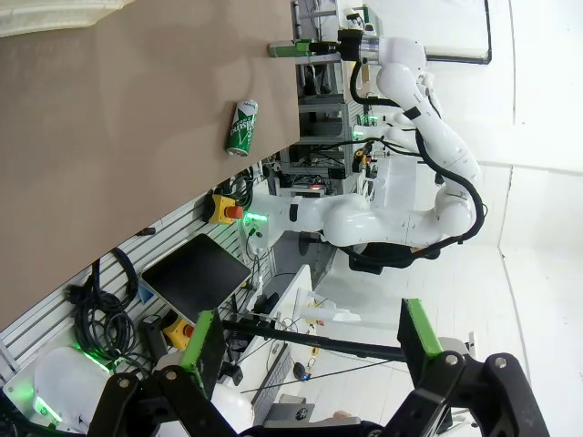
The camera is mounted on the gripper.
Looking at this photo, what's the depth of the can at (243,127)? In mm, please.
Depth: 731 millimetres.
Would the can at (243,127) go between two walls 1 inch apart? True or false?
false
